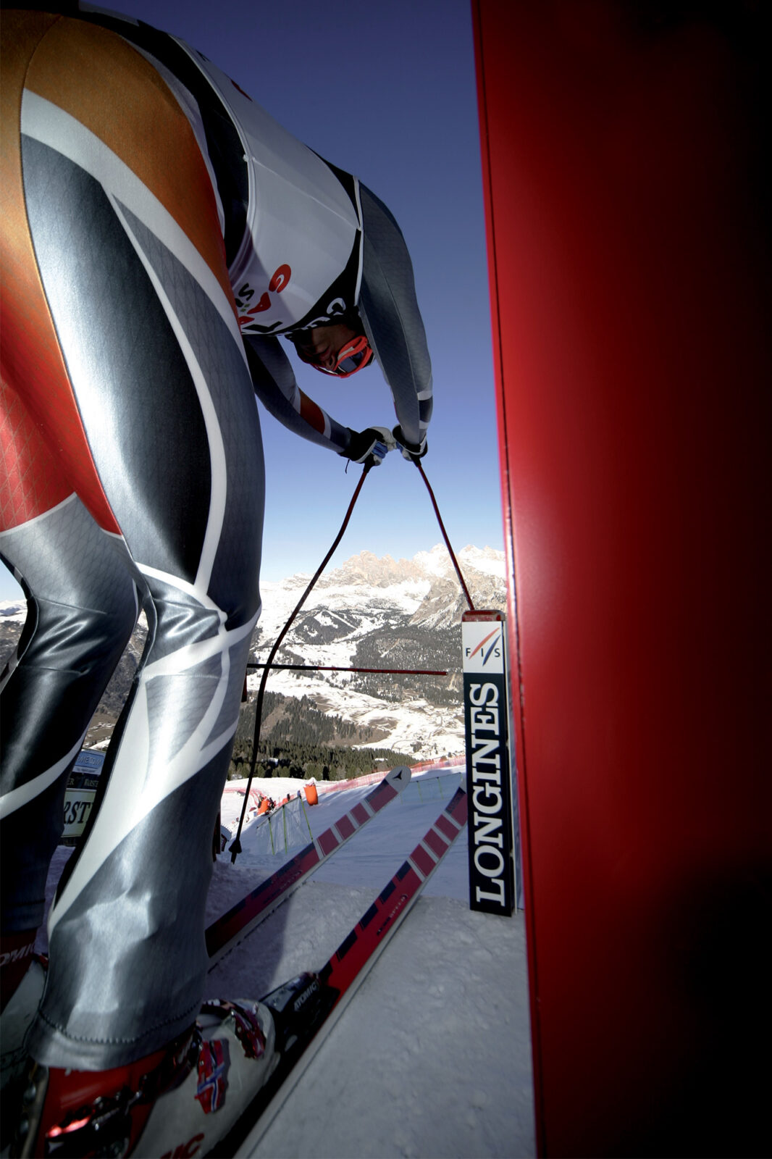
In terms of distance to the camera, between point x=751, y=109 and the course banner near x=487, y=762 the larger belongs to the course banner near x=487, y=762.
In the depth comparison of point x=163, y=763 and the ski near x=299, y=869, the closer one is point x=163, y=763.
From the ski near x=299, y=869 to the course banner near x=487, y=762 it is 571 millimetres.
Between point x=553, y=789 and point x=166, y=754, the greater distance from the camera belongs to point x=166, y=754.
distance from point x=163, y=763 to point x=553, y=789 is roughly 411 millimetres
